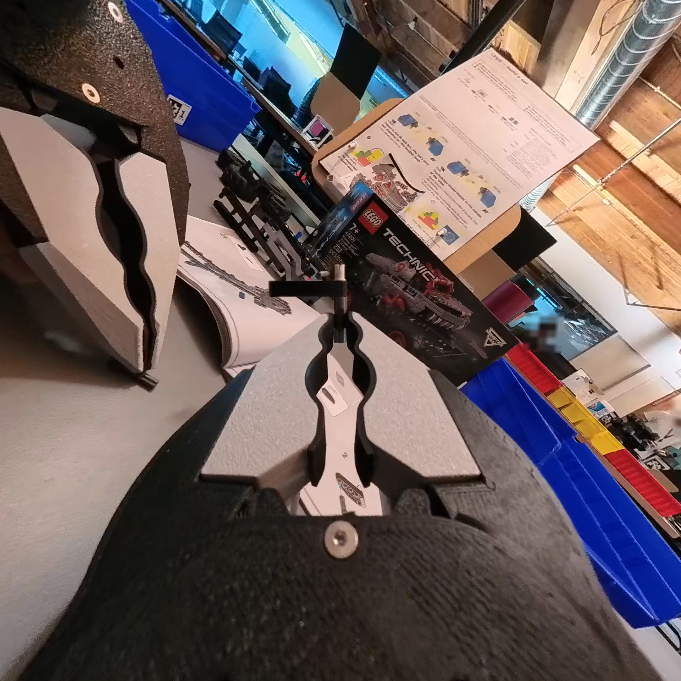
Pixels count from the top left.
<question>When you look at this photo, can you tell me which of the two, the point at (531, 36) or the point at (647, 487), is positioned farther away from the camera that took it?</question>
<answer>the point at (531, 36)</answer>
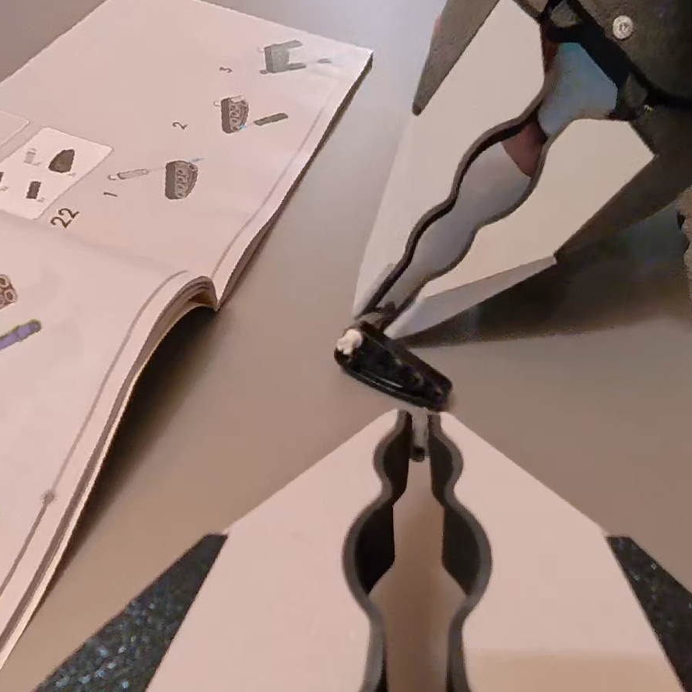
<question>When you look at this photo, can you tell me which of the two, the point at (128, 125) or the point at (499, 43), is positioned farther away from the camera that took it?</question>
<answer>the point at (128, 125)</answer>
